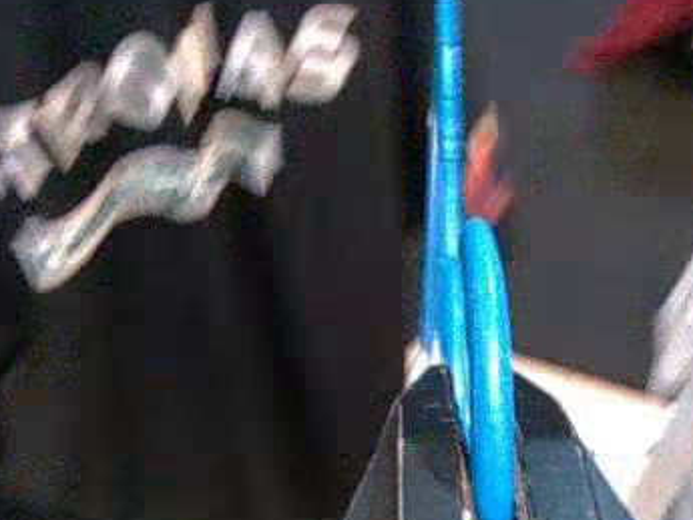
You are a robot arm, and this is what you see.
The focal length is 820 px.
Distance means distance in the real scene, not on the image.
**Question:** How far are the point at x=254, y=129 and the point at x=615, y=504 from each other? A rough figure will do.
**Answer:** 33 cm

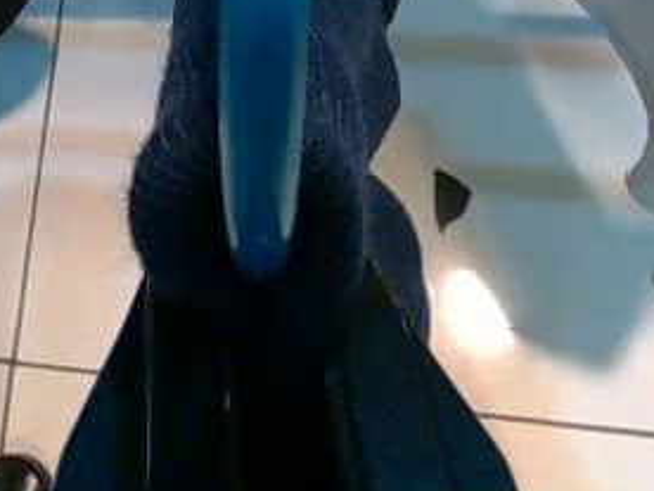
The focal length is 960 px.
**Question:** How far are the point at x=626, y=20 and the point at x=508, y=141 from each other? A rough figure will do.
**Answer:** 25 cm

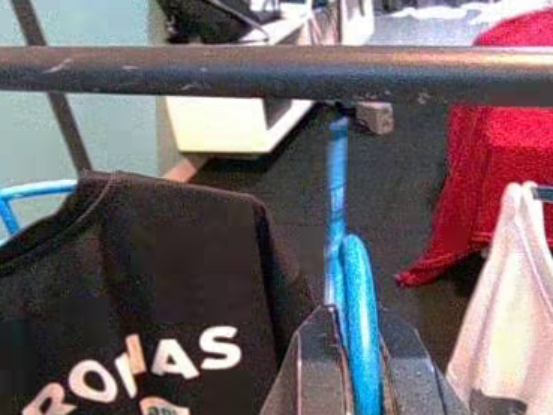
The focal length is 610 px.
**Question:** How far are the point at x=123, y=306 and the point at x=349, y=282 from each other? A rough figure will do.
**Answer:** 27 cm

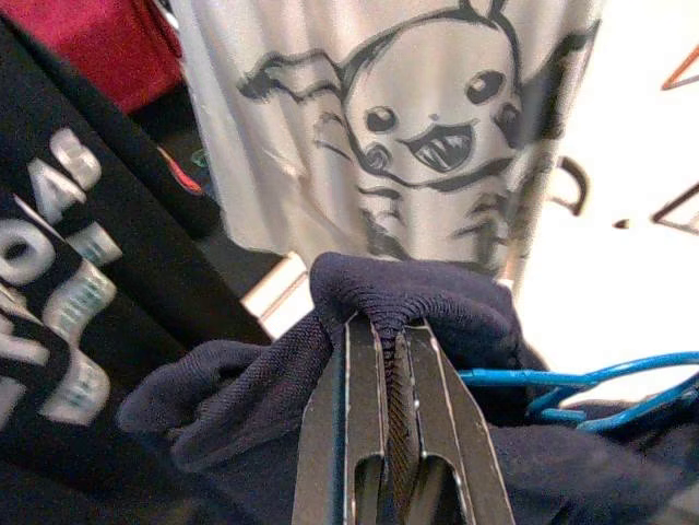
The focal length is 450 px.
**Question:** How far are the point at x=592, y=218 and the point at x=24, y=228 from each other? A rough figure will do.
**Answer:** 113 cm

